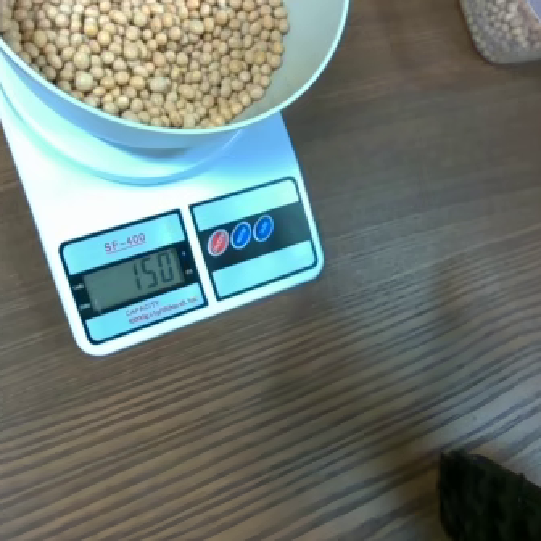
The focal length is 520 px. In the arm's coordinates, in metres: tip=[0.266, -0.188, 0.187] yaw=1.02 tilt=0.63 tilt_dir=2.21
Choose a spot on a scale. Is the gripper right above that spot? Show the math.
Scale: at (179, 227)
Going straight down, the gripper lands at: (114, 395)
Gap right in the image ≈ 0.031 m
Gap up in the image ≈ 0.091 m
Image right, in the arm's axes = (cos(yaw), sin(yaw)) = (cos(1.02), sin(1.02)) = (0.523, 0.852)
Image up, in the arm's axes = (-sin(yaw), cos(yaw)) = (-0.852, 0.523)
Move = gap right × image right + gap up × image up = 0.031 × (0.523, 0.852) + 0.091 × (-0.852, 0.523) = (-0.061, 0.074) m
New position = tip + move = (0.266, -0.188) + (-0.061, 0.074) = (0.205, -0.114) m
Length of the move = √((-0.061)² + 0.074²) = 0.096 m
Lined up (within 0.02 m)? 0.096 ≥ 0.02, so no
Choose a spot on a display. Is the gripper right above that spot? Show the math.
Display: at (147, 274)
Going straight down, the gripper lands at: (114, 395)
Gap right in the image ≈ 0.014 m
Gap up in the image ≈ 0.065 m
Image right, in the arm's axes = (cos(yaw), sin(yaw)) = (cos(1.02), sin(1.02)) = (0.523, 0.852)
Image up, in the arm's axes = (-sin(yaw), cos(yaw)) = (-0.852, 0.523)
Move = gap right × image right + gap up × image up = 0.014 × (0.523, 0.852) + 0.065 × (-0.852, 0.523) = (-0.048, 0.046) m
New position = tip + move = (0.266, -0.188) + (-0.048, 0.046) = (0.218, -0.142) m
Length of the move = √((-0.048)² + 0.046²) = 0.066 m
Lined up (within 0.02 m)? 0.066 ≥ 0.02, so no
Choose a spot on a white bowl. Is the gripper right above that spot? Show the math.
White bowl: at (107, 129)
Going straight down, the gripper lands at: (114, 395)
Gap right in the image ≈ -0.013 m
Gap up in the image ≈ 0.114 m
Image right, in the arm's axes = (cos(yaw), sin(yaw)) = (cos(1.02), sin(1.02)) = (0.523, 0.852)
Image up, in the arm's axes = (-sin(yaw), cos(yaw)) = (-0.852, 0.523)
Move = gap right × image right + gap up × image up = -0.013 × (0.523, 0.852) + 0.114 × (-0.852, 0.523) = (-0.104, 0.049) m
New position = tip + move = (0.266, -0.188) + (-0.104, 0.049) = (0.162, -0.139) m
Length of the move = √((-0.104)² + 0.049²) = 0.115 m
Lined up (within 0.02 m)? 0.115 ≥ 0.02, so no
